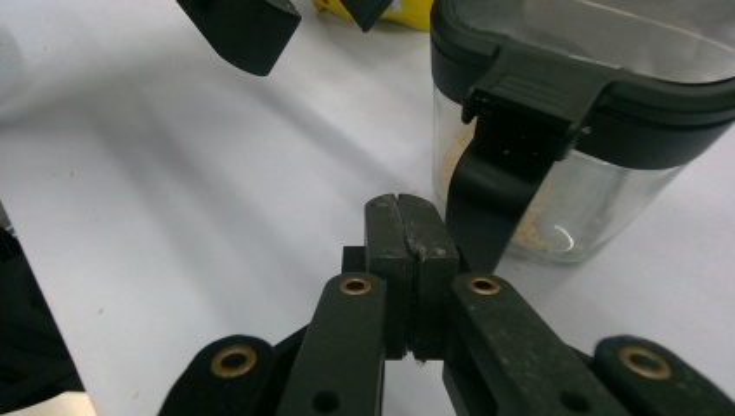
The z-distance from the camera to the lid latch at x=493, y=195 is 8.8 cm.
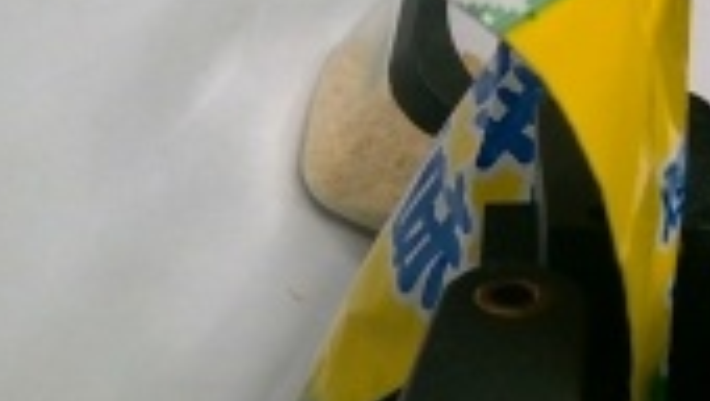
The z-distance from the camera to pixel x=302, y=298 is 29.5 cm.
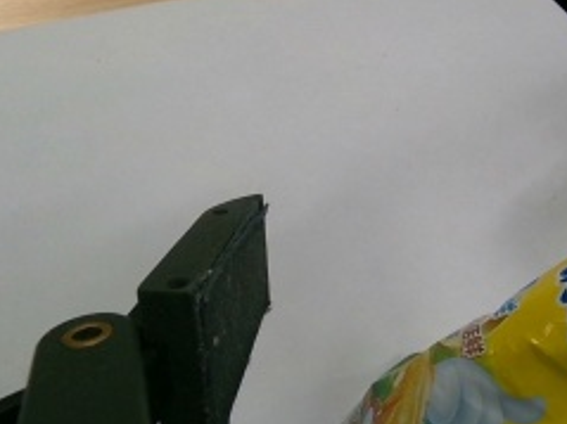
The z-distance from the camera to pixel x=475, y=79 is 39.7 cm.
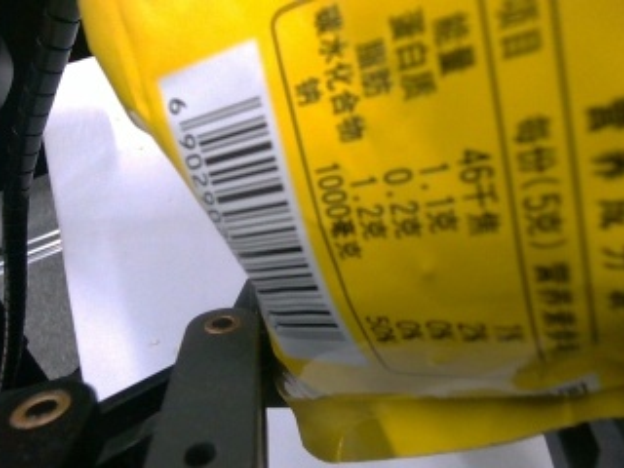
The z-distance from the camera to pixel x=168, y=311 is 18.7 cm.
